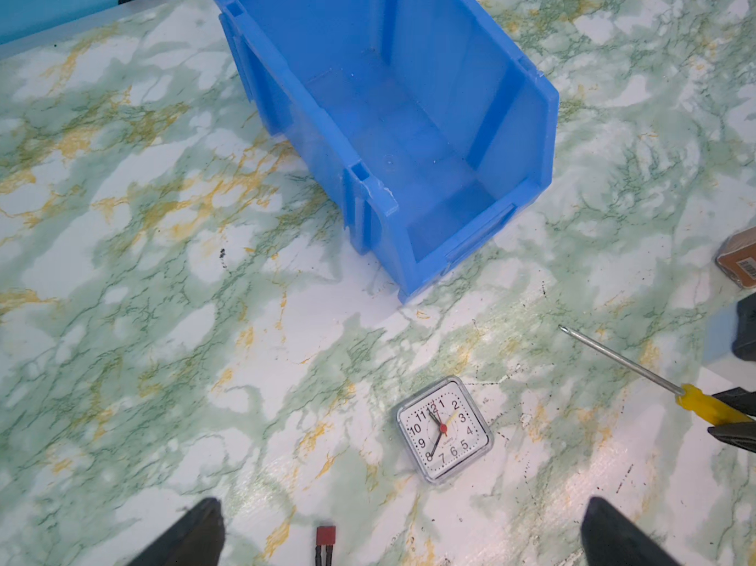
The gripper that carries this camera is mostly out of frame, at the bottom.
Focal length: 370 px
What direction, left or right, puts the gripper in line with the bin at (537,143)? right
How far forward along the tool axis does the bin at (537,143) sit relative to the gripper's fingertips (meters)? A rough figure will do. 0.24
